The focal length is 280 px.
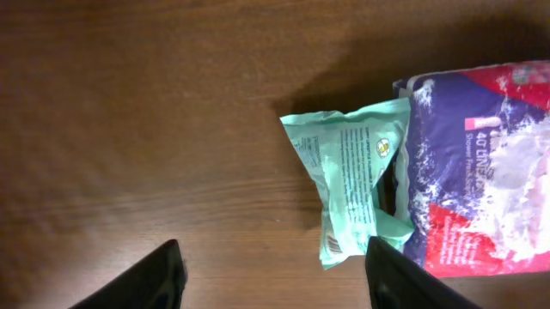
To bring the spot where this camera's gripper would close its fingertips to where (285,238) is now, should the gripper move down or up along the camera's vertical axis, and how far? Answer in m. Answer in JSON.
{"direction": "down", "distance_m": 0.040}

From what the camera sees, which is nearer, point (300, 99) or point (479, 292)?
point (300, 99)

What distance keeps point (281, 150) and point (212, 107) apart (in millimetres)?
64

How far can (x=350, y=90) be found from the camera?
20.4cm

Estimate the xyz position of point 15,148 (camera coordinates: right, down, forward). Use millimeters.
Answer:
(-238, -6, 252)

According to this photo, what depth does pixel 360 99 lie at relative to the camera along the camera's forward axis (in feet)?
0.675

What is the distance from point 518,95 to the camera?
0.144 m

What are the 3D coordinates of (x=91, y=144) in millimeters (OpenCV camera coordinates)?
(-162, -10, 242)

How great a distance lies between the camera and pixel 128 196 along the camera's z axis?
0.835 ft

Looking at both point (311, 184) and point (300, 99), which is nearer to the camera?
point (300, 99)

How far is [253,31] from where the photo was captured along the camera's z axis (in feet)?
0.654

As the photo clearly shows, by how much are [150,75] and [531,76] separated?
0.244 meters

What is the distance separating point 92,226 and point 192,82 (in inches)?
7.01

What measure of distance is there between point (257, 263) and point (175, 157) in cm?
12.4

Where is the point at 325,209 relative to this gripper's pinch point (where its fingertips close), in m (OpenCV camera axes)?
(0.034, 0.003, 0.096)

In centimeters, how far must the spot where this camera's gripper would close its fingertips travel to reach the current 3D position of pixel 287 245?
16.5

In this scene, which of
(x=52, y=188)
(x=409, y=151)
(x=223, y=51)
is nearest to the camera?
(x=409, y=151)

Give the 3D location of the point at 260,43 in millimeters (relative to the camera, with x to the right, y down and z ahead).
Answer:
(-11, -81, 201)

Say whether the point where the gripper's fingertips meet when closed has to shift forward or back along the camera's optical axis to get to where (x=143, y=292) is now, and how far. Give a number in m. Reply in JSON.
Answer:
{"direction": "back", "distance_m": 0.024}

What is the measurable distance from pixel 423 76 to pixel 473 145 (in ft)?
0.153

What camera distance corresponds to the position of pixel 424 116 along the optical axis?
155 millimetres

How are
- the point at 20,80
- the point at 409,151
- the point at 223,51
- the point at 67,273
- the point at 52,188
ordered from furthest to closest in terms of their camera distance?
the point at 67,273 > the point at 52,188 > the point at 20,80 > the point at 223,51 > the point at 409,151

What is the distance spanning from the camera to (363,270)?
25.2cm

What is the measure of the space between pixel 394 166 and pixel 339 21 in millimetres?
108

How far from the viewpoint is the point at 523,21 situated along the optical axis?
180 mm

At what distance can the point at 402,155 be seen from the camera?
0.580ft

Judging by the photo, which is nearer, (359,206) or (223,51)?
(359,206)
